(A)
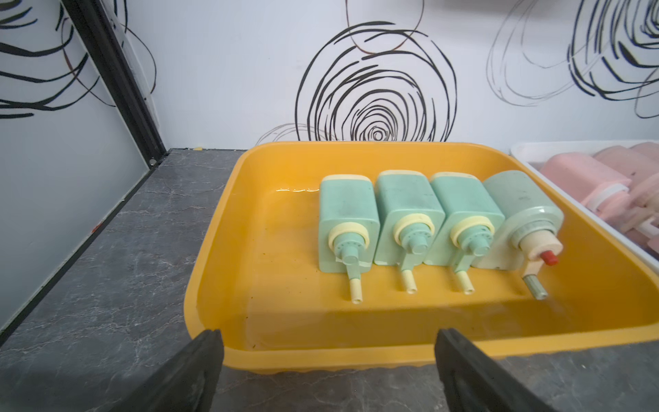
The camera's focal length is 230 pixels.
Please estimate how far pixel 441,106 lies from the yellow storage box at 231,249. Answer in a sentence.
In the real scene, pixel 441,106 and the yellow storage box at 231,249 are separated by 445 mm, point to point.
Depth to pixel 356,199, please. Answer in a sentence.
The camera depth at pixel 356,199 is 208 mm.
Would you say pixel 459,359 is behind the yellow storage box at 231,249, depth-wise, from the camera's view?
No
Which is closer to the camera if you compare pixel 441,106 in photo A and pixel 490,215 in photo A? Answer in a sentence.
In the depth comparison of pixel 441,106 in photo A and pixel 490,215 in photo A, the closer one is pixel 490,215 in photo A.
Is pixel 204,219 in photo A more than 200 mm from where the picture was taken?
Yes
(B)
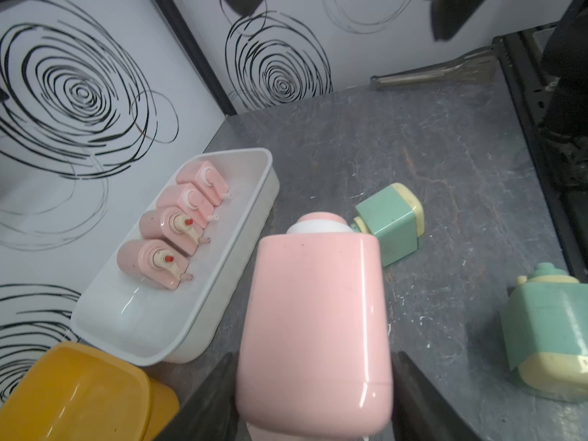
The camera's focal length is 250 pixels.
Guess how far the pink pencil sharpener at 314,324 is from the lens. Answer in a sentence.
The distance between the camera and the pink pencil sharpener at 314,324 comes out to 83 mm.
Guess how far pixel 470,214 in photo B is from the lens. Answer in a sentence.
The distance between the camera and pixel 470,214 in photo B comes out to 307 mm.
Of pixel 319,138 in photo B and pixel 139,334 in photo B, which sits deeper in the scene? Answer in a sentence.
Of pixel 319,138 in photo B and pixel 139,334 in photo B, the camera is farther from pixel 319,138 in photo B.
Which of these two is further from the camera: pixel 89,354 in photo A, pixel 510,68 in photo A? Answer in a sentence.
Between pixel 510,68 in photo A and pixel 89,354 in photo A, the one that lies farther from the camera is pixel 510,68 in photo A.
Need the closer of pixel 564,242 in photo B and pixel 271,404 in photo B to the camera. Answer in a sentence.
In the comparison between pixel 564,242 in photo B and pixel 271,404 in photo B, the closer to the camera is pixel 271,404 in photo B.
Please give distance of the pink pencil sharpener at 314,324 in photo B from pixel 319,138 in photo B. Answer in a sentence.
The straight-line distance between the pink pencil sharpener at 314,324 in photo B and pixel 319,138 in photo B is 501 mm.
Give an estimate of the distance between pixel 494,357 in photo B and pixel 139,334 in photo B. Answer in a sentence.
The real-world distance between pixel 494,357 in photo B and pixel 139,334 in photo B is approximately 479 mm.
